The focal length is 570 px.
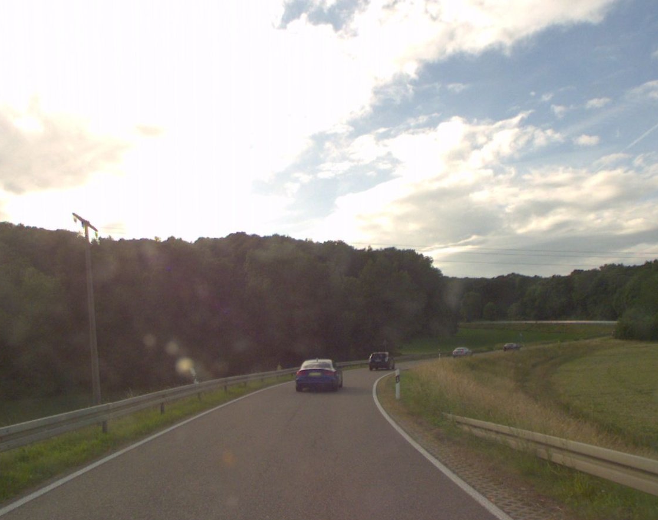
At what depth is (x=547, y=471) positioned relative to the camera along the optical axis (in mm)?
6975

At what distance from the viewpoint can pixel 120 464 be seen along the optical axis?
7658 mm

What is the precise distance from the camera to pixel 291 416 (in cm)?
1405

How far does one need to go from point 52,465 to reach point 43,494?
58.5 inches

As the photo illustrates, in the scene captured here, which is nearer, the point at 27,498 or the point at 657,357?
the point at 27,498

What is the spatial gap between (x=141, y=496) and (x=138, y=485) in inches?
23.9

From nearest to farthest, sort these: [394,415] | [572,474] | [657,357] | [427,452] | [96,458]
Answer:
[572,474], [96,458], [427,452], [394,415], [657,357]

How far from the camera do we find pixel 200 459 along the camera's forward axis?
8.02 meters

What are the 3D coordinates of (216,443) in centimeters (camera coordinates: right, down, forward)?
(-205, 322, 978)

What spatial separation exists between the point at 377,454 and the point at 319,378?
14.1 metres

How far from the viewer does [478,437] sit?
998cm

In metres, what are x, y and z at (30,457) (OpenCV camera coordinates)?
(-4.59, 2.94, 8.03)

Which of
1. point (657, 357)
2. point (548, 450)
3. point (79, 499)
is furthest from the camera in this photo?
point (657, 357)

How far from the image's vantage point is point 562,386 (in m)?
57.6

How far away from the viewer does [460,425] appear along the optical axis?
11.2 meters

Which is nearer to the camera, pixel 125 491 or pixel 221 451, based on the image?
pixel 125 491

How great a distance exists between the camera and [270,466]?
303 inches

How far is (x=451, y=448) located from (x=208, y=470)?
13.8ft

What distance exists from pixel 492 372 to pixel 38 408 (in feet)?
192

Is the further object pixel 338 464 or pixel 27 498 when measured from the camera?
pixel 338 464

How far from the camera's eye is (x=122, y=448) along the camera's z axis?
360 inches

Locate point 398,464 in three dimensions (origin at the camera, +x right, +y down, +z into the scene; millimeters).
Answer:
(964, 2843, 7867)

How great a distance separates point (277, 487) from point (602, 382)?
59.3 meters
